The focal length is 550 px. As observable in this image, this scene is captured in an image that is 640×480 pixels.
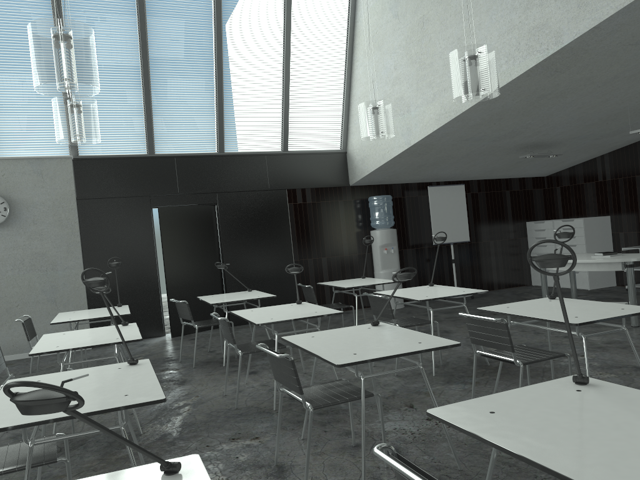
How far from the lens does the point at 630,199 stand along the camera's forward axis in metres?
8.76

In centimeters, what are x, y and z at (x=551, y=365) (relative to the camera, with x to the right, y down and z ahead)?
(172, 93, 413)

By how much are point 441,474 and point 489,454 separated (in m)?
0.36

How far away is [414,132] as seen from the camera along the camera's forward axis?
22.9 ft

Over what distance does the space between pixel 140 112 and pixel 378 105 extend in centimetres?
355

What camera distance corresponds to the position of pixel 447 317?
749cm

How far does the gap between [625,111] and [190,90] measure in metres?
5.68

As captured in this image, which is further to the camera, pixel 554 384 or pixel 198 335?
pixel 198 335

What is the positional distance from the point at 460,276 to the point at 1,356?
7327 millimetres

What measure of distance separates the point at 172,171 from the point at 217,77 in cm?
146

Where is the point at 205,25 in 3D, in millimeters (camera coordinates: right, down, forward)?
(-1559, -2910, 7535)

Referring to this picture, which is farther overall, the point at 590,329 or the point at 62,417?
the point at 590,329

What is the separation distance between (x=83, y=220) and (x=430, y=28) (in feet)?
16.7

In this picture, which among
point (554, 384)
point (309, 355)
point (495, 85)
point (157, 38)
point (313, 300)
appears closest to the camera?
point (554, 384)

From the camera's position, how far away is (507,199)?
10.0 metres

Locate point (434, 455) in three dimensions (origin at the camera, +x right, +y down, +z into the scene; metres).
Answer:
(0.64, 1.20, 3.09)

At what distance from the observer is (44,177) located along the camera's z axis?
709 cm

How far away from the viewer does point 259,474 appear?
3041 mm

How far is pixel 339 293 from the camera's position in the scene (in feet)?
28.8

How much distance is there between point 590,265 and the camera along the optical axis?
20.2 ft

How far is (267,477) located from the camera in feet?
9.83

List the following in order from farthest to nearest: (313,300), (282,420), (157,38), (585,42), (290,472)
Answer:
(157,38)
(313,300)
(585,42)
(282,420)
(290,472)

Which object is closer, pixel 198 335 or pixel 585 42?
pixel 585 42
